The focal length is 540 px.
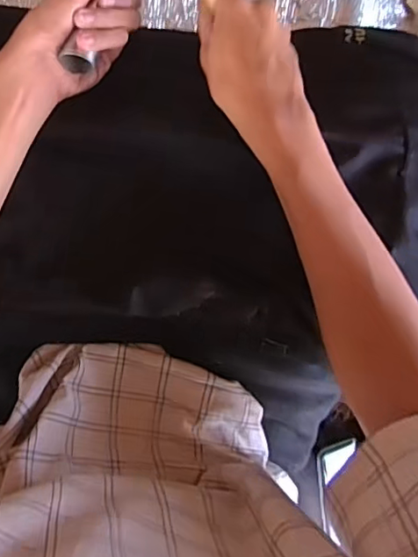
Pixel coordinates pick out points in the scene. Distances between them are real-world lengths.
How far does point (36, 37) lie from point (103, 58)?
66mm

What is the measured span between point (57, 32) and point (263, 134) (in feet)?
0.608

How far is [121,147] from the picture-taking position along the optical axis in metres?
0.462

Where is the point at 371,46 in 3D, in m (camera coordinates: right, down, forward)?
(0.146, -0.214, 0.484)

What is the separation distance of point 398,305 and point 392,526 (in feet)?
0.434

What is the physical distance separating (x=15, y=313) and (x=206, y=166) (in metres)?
0.204

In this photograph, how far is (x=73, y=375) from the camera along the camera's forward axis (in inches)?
17.13

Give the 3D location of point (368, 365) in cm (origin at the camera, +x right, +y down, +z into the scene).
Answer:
(10.8, 5.3, 42.7)

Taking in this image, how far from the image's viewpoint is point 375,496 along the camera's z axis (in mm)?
387

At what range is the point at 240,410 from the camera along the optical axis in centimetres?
47.4

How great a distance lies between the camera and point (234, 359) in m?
0.484

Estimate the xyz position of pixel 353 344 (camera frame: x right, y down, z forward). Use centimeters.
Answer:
(10.0, 4.0, 43.0)

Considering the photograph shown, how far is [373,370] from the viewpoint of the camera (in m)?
0.425

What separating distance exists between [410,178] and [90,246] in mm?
271

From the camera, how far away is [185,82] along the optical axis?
455 mm

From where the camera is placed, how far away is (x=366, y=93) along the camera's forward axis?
0.466 metres

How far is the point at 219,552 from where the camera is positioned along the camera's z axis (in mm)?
363
